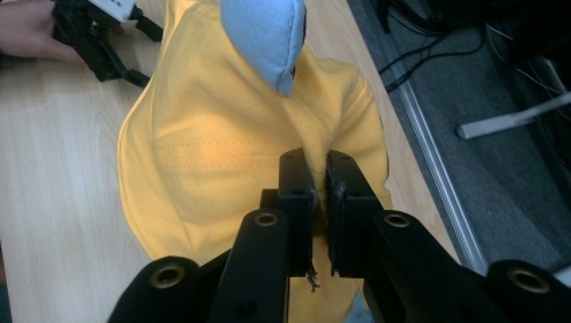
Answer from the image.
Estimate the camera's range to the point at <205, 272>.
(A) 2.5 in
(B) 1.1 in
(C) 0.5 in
(A) 2.5 in
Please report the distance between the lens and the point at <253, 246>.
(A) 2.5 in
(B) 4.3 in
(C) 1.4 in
(A) 2.5 in
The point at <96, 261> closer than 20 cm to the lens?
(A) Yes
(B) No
(B) No
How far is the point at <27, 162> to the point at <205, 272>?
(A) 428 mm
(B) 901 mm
(A) 428 mm
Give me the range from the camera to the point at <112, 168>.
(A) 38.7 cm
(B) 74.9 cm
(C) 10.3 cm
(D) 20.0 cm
(A) 38.7 cm
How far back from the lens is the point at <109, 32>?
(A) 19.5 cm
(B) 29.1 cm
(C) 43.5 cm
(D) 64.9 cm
(C) 43.5 cm
